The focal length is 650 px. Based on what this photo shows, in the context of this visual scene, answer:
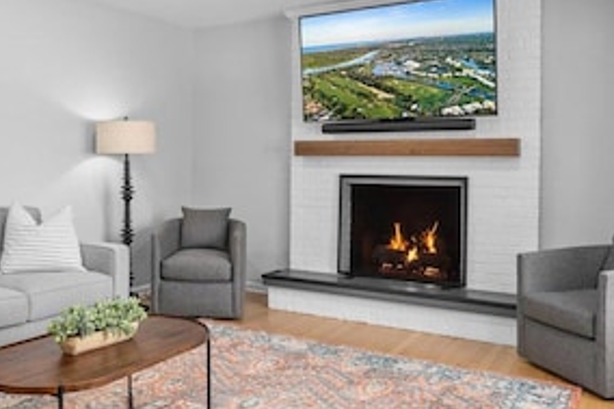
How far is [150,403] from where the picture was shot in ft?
10.5

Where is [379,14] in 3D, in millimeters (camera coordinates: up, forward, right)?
(1481, 5065, 536)

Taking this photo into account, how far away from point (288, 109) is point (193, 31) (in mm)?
1296

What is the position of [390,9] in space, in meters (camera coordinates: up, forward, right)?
(1.50, 5.02, 0.61)

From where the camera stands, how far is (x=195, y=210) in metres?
5.30

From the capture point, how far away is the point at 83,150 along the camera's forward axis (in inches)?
192

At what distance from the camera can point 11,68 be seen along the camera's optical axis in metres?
4.23

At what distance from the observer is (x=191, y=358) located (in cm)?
390

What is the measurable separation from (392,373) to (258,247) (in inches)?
94.6

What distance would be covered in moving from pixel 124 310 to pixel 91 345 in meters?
0.20

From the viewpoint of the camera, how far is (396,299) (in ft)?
15.9

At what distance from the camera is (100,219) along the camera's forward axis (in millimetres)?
5102

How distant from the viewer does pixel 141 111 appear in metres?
5.48

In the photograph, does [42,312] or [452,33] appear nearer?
[42,312]

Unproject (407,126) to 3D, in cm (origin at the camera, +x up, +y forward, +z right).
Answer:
(61, 512, 74)

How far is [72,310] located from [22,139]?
2162 mm

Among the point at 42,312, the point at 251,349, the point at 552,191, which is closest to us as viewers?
the point at 42,312

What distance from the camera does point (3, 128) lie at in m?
4.19

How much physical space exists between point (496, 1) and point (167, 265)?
10.0ft

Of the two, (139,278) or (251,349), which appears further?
(139,278)

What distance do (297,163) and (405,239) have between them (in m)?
1.08

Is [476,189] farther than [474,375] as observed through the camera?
Yes

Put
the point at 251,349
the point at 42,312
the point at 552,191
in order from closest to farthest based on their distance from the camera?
the point at 42,312 < the point at 251,349 < the point at 552,191
